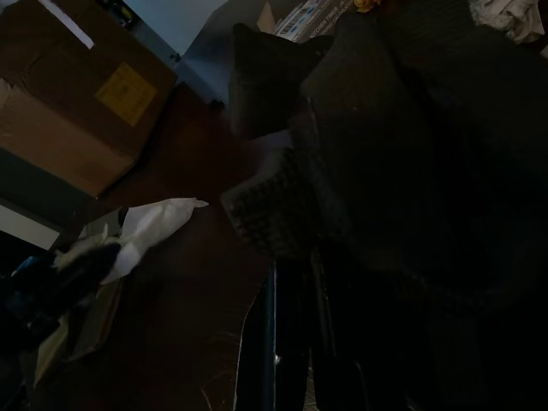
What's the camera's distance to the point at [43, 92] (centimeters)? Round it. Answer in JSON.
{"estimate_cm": 44}
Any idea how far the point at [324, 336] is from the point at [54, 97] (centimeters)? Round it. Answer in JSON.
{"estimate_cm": 51}
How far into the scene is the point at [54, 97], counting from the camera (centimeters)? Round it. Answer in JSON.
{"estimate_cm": 45}
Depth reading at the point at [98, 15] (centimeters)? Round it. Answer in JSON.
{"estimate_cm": 56}
